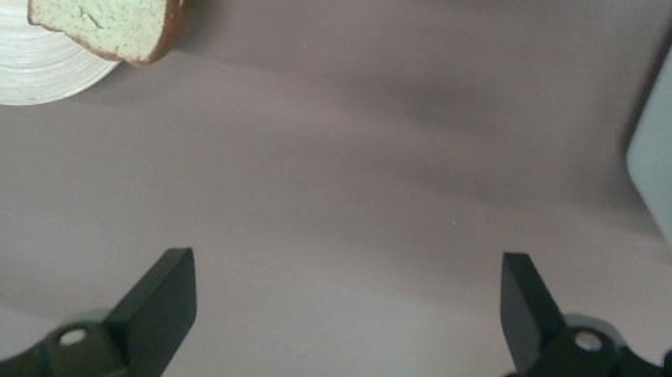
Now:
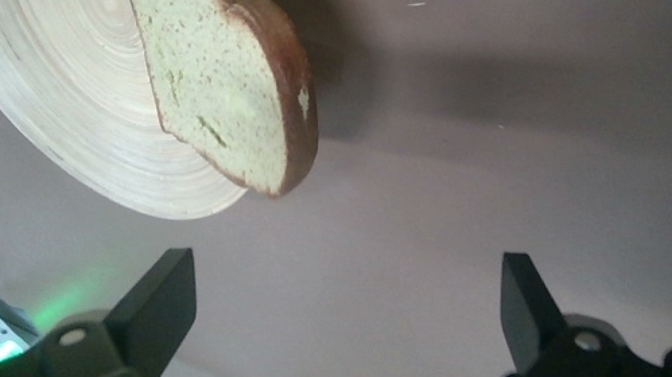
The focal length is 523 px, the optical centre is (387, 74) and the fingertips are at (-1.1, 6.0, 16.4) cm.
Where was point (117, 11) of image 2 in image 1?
out of view
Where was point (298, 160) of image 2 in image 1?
[168, 35]
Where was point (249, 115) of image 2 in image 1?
[135, 0]
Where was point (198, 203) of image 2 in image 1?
[48, 91]
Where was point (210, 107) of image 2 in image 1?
out of view
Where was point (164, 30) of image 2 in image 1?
out of view
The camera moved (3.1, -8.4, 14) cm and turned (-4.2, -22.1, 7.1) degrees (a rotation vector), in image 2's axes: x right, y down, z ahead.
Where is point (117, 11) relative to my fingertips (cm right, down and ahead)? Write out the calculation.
Same point in image 1: out of view, so can't triangulate
Depth by eye: about 33.9 cm
Right of the camera: about -17.6 cm
Down from the camera: about -4.2 cm
Offset = (right, down, depth) - fingertips = (-17.6, -4.2, 33.9) - (-1.1, 6.0, 16.4) = (-16.5, -10.2, 17.5) cm
Would the fingertips close on that exact spot? no
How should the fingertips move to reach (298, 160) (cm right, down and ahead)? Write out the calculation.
Same point in image 1: (168, 35)
Lens distortion: small
With the camera's turn undone = (168, 35) rotated by (4.2, 22.1, -7.1) degrees = (375, 14)
Parallax in y = 14 - 160 = -146 px
Pixels from centre = 14 - 74 = -60 px
Depth = (focal length * move down - pixels from centre * move ahead) / parallax = (523 * (-8.4) - (-60) * 14) / (-146) = (-4393.2 - (-840)) / (-146) = -3553.2 / (-146) = 24.3 cm
Right of the camera = (x - centre x) * depth / focal length = (298 - 387) * 24.3 / 523 = -4.1 cm
Down from the camera = (y - centre y) * depth / focal length = (160 - 74) * 24.3 / 523 = 4.0 cm
Offset = (right, down, depth) - fingertips = (-4.1, 4.0, 24.3) - (-1.1, 6.0, 16.4) = (-3.0, -2.0, 7.9) cm
Would the fingertips close on that exact spot? no
